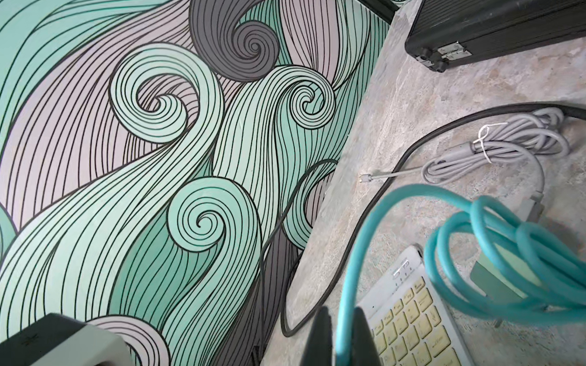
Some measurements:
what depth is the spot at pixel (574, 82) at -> 0.195 m
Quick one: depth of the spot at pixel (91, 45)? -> 0.502 m
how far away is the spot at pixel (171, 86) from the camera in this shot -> 0.537 m
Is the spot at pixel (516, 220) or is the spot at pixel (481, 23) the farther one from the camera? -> The spot at pixel (481, 23)
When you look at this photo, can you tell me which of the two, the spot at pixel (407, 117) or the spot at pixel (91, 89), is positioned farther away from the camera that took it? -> The spot at pixel (91, 89)
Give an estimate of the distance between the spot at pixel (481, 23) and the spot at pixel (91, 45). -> 0.562 m
